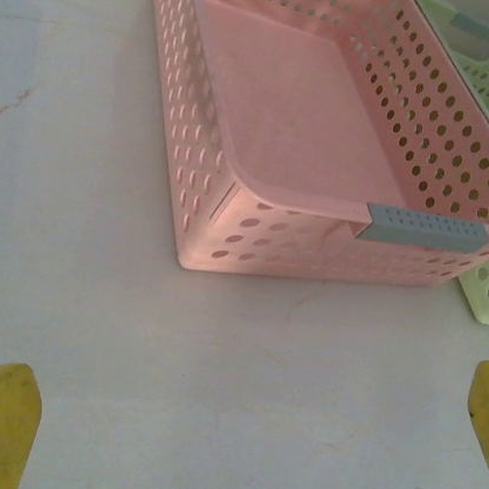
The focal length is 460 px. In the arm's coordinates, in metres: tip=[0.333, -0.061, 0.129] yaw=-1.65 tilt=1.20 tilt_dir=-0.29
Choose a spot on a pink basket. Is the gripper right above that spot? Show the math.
Pink basket: pixel (212, 169)
Where the gripper would land: (116, 482)
Gap right in the image ≈ 0.006 m
Gap up in the image ≈ 0.109 m
Image right, in the arm's axes = (cos(yaw), sin(yaw)) = (cos(-1.65), sin(-1.65)) = (-0.079, -0.997)
Image up, in the arm's axes = (-sin(yaw), cos(yaw)) = (0.997, -0.079)
Move = gap right × image right + gap up × image up = 0.006 × (-0.079, -0.997) + 0.109 × (0.997, -0.079) = (0.108, -0.015) m
Goal = tip + move = (0.333, -0.061) + (0.108, -0.015) = (0.441, -0.076) m
Length of the move = √(0.108² + (-0.015)²) = 0.109 m
Lined up (within 0.02 m)? 0.109 ≥ 0.02, so no
